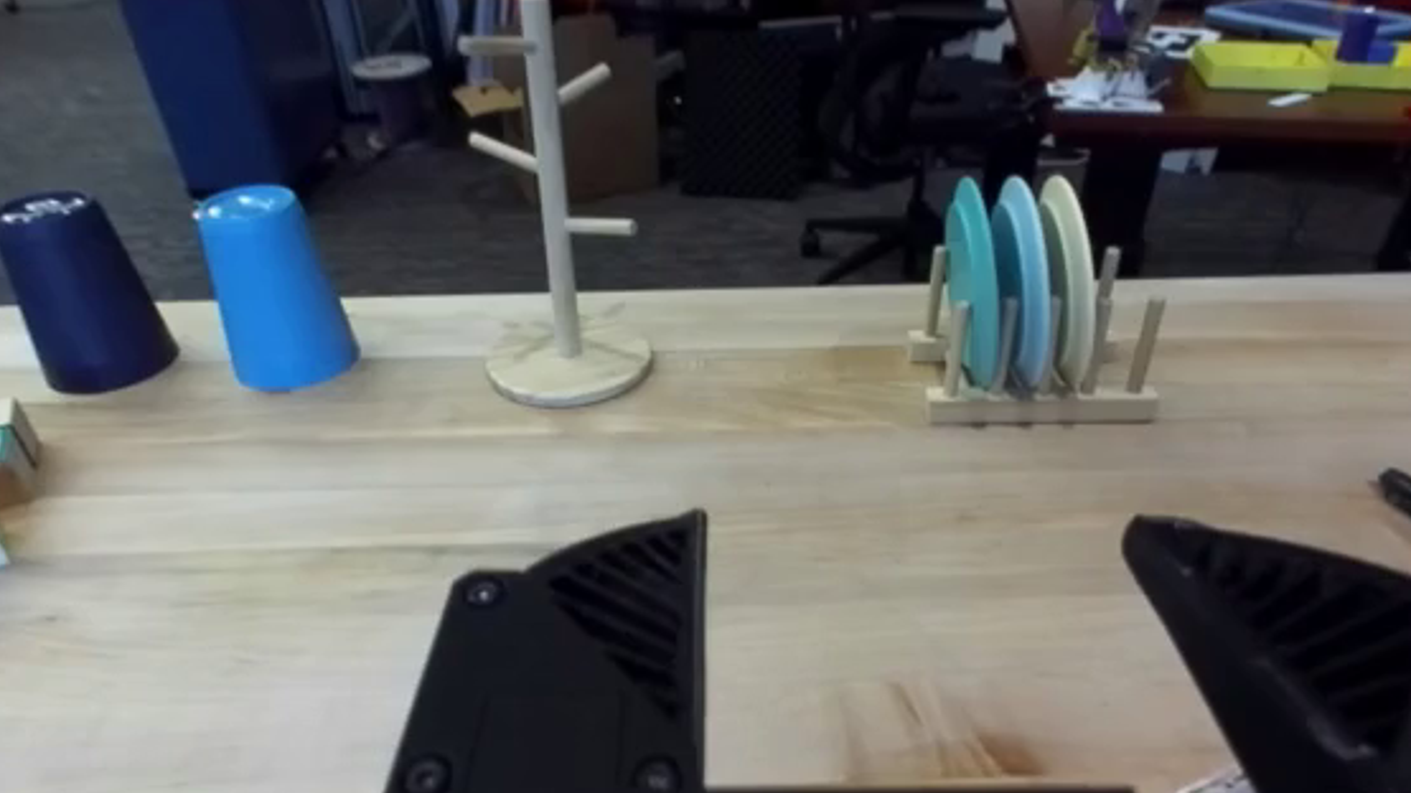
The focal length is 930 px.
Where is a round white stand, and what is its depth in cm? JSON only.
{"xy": [550, 379], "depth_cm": 55.0}
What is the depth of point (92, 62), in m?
4.915
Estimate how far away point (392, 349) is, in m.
0.603
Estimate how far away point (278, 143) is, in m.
3.072
